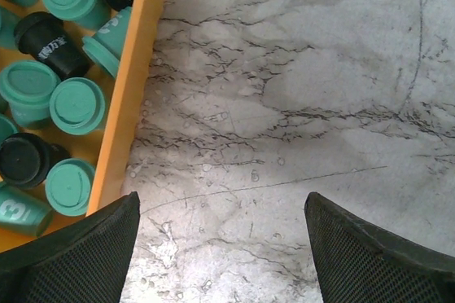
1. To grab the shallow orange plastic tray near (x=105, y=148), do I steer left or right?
left
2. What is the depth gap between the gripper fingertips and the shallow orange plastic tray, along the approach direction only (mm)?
37 mm
